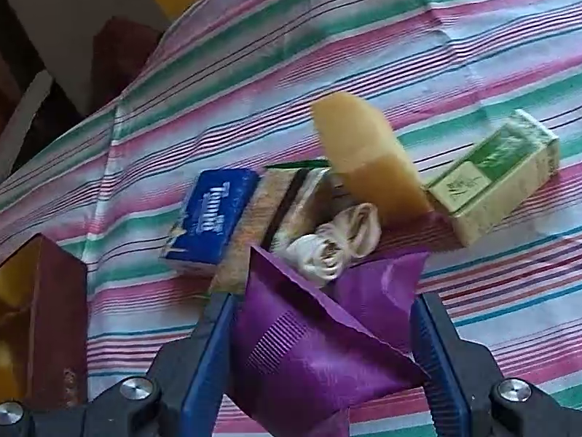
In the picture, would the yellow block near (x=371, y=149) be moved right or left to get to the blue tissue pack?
left
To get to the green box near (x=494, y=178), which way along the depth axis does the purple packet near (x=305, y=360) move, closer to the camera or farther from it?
farther
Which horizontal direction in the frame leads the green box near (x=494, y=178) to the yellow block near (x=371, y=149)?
left
